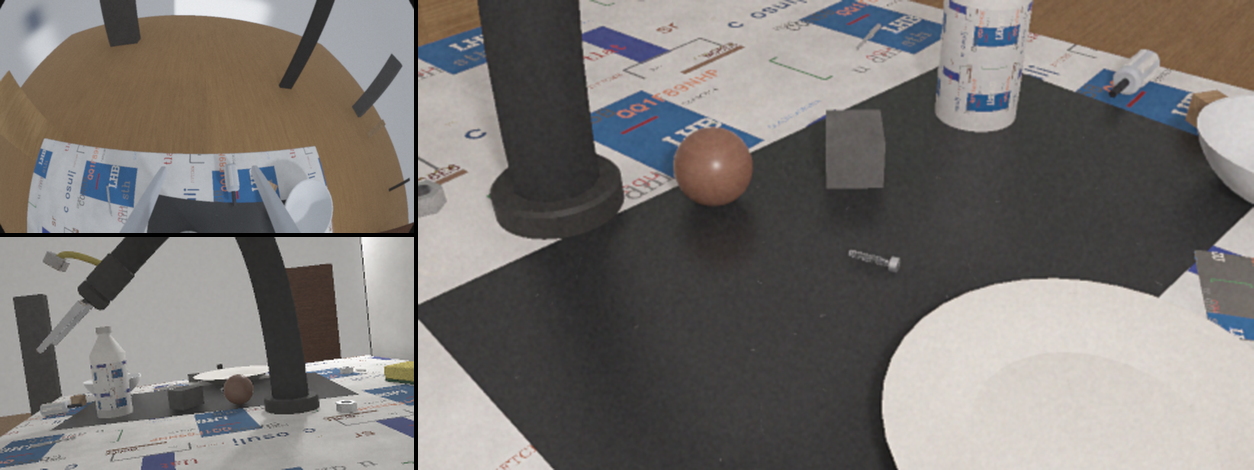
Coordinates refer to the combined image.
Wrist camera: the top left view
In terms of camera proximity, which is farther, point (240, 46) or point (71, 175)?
point (240, 46)

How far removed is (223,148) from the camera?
1.092 metres

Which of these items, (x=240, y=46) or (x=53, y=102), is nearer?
(x=53, y=102)

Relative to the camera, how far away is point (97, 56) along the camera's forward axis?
181.5cm

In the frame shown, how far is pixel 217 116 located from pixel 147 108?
2.114 ft

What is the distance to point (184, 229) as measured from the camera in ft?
0.694

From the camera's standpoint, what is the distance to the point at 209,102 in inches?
53.63

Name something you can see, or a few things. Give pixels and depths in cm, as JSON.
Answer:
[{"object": "screwdriver", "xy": [231, 180], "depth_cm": 25.4}, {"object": "bowl", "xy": [310, 206], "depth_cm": 23.5}]

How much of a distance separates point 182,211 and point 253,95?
1.415 meters

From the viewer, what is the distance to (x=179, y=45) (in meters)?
2.020

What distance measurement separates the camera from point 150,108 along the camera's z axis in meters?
1.255

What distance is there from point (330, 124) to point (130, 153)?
2029mm

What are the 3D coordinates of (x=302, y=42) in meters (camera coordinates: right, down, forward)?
(0.959, -0.745, 1.102)

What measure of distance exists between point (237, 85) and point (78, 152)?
151.1 centimetres

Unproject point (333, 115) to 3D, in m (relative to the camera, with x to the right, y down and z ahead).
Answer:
(1.740, -0.013, 1.459)

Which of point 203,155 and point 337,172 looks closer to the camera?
point 203,155

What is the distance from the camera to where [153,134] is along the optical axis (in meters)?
1.100

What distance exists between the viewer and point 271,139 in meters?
1.167
